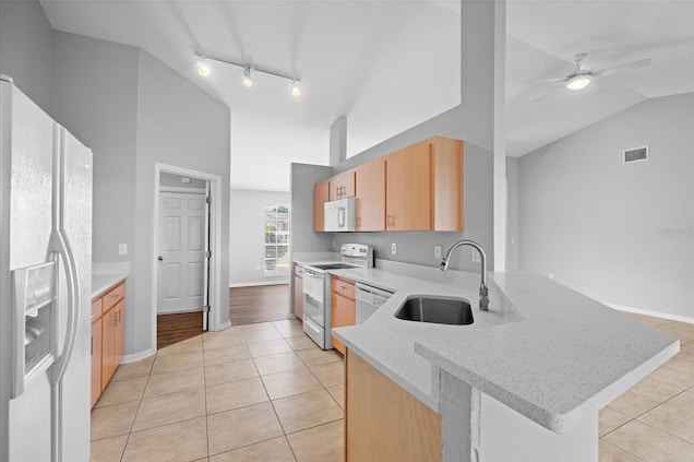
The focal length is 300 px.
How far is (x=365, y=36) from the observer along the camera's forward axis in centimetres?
287

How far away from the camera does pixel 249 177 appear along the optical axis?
736 centimetres

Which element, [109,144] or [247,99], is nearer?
[109,144]

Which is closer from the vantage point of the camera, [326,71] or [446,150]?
[446,150]

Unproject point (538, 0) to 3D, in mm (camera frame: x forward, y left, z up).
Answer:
(2449, -1539, 1852)

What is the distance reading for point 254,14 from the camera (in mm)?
2608

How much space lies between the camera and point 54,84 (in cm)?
291

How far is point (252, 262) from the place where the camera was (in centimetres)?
805

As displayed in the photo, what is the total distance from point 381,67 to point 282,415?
11.3ft

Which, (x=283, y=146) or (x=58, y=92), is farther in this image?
(x=283, y=146)

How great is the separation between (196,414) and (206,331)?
2006mm

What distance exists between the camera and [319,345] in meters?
3.57

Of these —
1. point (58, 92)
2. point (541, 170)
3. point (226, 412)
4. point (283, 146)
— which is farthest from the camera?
point (541, 170)

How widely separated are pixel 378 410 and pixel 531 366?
2.17 ft

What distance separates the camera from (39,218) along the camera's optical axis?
109 cm

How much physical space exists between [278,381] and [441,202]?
7.00 feet

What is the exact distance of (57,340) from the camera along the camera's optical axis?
3.91ft

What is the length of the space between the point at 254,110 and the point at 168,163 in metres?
1.50

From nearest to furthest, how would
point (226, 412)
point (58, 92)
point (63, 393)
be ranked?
point (63, 393)
point (226, 412)
point (58, 92)

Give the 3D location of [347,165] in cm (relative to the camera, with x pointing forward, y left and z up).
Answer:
(464, -1, 100)

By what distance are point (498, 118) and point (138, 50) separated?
3585 mm

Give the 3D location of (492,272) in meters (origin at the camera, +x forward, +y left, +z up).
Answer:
(2.29, -1.10, -0.31)

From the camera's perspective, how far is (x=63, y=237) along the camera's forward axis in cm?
121
